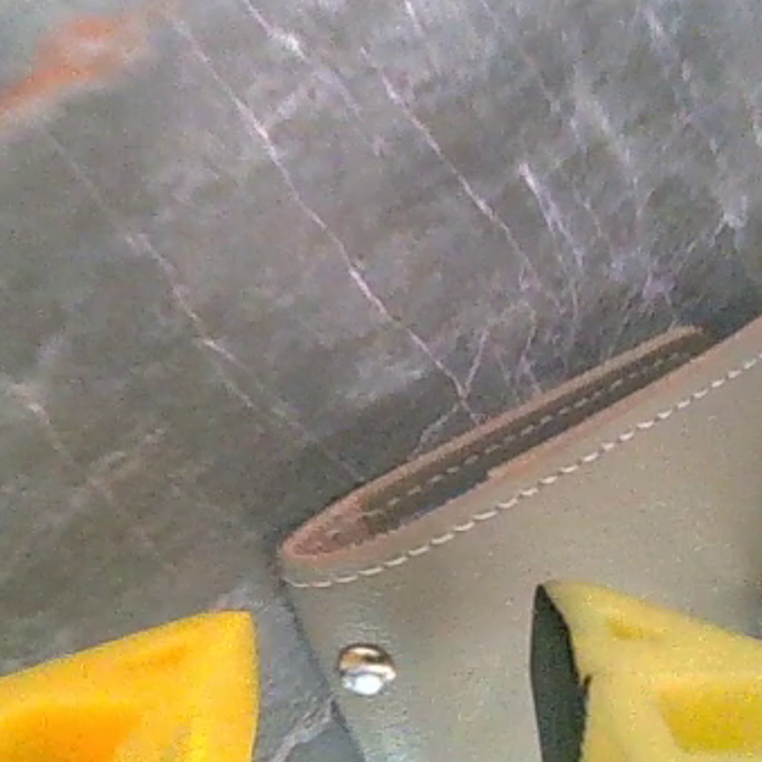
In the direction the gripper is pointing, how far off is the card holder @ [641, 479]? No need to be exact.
22 mm
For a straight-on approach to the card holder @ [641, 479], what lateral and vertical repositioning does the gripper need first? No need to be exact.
right: 31 mm, up: 3 mm
